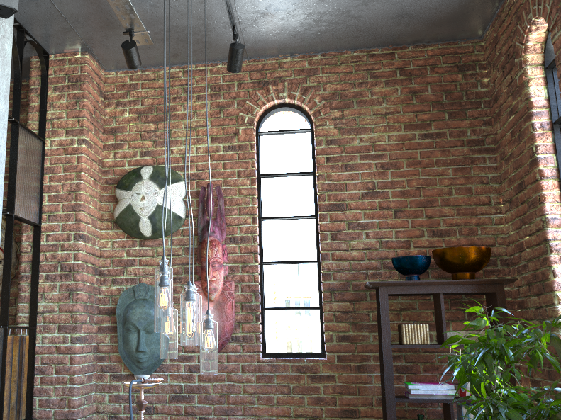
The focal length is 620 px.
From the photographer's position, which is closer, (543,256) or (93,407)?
(543,256)

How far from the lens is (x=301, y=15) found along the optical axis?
396 cm

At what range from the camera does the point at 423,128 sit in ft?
14.3

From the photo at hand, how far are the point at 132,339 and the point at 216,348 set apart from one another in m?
1.62

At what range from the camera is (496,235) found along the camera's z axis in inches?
165

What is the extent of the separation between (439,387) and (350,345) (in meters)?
0.59

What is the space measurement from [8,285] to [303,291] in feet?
6.29

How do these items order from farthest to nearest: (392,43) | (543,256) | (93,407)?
(392,43)
(93,407)
(543,256)

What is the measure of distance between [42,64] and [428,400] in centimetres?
327

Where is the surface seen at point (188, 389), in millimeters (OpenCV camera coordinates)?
(-603, 1181, 4092)

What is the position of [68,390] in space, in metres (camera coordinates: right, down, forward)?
(-1.31, 1.13, 3.77)

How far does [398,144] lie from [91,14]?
7.13 ft

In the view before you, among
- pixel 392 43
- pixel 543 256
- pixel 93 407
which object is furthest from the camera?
pixel 392 43

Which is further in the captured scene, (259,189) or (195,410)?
(259,189)

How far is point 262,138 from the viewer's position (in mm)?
4528

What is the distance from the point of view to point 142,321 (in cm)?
408

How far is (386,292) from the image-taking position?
381 centimetres

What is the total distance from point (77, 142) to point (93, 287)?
3.26 ft

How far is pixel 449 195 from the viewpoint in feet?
13.9

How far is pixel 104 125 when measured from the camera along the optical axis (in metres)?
4.48

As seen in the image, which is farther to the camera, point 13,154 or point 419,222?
point 419,222

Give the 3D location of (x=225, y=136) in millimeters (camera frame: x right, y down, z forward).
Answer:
(-393, -523, 4409)

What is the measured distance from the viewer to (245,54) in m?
4.44
